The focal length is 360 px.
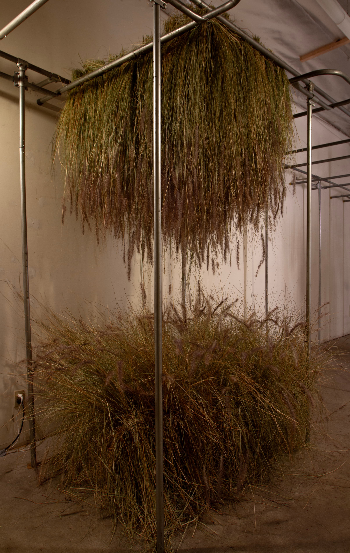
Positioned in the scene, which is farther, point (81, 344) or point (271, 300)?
point (271, 300)

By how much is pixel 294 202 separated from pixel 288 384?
2351mm

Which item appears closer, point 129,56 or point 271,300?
point 129,56

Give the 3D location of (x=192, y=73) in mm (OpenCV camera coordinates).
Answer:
(54, -617, 1082)

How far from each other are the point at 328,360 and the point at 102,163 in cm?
127

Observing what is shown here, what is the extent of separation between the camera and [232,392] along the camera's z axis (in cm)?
117

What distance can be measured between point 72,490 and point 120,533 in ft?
0.89

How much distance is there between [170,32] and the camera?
1072 mm

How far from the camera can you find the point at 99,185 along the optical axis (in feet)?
4.23

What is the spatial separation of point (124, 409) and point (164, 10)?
4.03 feet

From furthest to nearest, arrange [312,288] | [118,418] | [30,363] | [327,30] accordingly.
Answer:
[312,288]
[327,30]
[30,363]
[118,418]

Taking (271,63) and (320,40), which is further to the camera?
(320,40)

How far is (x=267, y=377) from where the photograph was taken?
4.30 ft

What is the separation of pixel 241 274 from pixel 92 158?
1.71 meters

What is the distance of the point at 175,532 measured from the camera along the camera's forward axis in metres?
1.01

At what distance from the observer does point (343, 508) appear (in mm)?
1121

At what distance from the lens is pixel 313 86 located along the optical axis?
1.52 metres

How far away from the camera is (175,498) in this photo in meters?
1.08

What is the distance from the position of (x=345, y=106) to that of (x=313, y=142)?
560 mm

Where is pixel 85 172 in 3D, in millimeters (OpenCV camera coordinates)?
(-334, -389, 1329)

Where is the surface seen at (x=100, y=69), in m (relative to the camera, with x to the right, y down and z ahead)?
(-0.27, -0.74, 1.27)

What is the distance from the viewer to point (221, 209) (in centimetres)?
125

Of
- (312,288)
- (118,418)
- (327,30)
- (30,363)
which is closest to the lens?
(118,418)
